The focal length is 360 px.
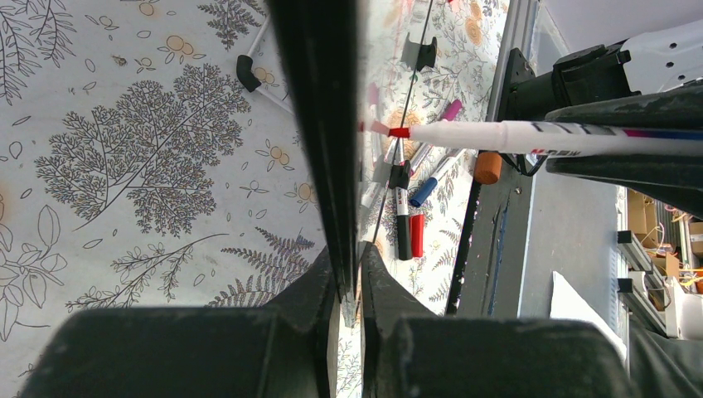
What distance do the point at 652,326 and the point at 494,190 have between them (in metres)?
0.664

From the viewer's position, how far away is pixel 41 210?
0.579 feet

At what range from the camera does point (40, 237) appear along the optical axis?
0.574 feet

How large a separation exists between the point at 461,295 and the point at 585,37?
2.152 feet

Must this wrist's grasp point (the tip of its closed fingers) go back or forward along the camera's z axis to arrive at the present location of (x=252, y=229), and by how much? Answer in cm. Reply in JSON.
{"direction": "forward", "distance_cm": 9.6}

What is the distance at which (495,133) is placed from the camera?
10.7cm

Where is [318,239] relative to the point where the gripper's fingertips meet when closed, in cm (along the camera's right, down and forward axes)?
(-2.5, 1.0, 13.0)

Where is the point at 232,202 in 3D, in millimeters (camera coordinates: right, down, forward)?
(-81, 0, 240)

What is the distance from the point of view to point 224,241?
232mm

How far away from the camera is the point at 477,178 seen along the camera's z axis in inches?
17.16

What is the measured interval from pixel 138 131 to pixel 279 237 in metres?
0.111

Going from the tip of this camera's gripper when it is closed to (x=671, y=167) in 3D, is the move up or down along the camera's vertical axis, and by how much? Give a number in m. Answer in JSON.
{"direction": "up", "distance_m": 0.029}

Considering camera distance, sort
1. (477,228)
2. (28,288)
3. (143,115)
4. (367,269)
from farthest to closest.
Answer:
(477,228)
(143,115)
(28,288)
(367,269)

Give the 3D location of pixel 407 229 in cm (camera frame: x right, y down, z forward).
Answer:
(5.0, 2.5, 33.3)

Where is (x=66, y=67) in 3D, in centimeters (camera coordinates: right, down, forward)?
(-15.6, -7.4, 19.2)

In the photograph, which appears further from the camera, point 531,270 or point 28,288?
point 531,270

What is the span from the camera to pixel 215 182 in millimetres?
234

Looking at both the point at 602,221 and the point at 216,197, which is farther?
the point at 602,221

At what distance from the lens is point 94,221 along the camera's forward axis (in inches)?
7.46

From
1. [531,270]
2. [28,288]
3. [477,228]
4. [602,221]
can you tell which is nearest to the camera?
[28,288]

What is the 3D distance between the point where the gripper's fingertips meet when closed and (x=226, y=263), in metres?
0.117

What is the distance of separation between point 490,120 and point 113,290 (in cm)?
45.6

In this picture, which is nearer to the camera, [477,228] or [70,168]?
[70,168]

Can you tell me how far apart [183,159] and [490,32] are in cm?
48.6

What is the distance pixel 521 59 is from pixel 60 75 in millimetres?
577

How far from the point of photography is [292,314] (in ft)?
0.243

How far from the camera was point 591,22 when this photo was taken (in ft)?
2.273
